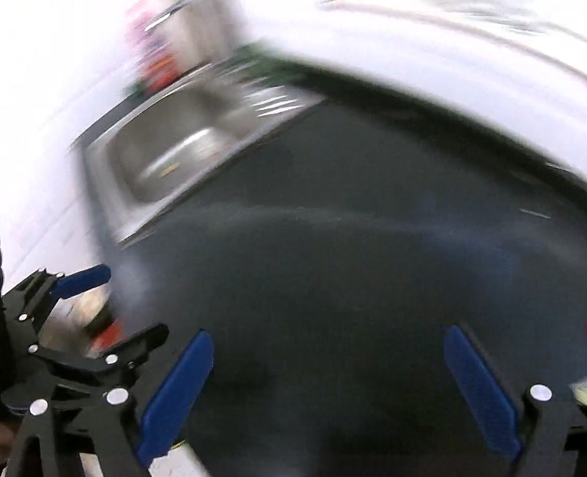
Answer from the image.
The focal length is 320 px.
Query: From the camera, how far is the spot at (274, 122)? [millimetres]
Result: Around 512mm.
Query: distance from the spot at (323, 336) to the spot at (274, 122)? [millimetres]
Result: Around 370mm.
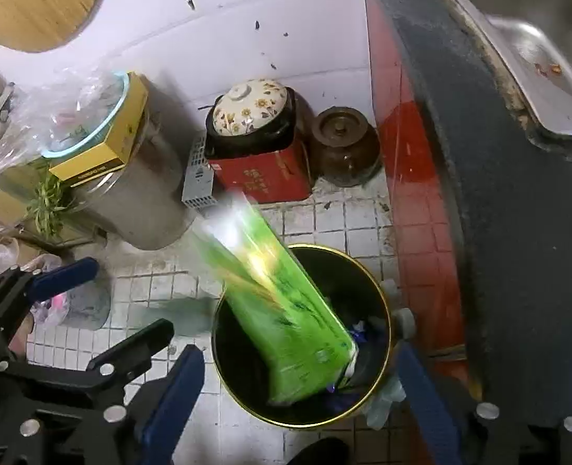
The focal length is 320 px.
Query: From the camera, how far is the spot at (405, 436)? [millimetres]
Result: Around 691mm.
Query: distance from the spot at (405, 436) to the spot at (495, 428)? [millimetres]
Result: Around 842mm.
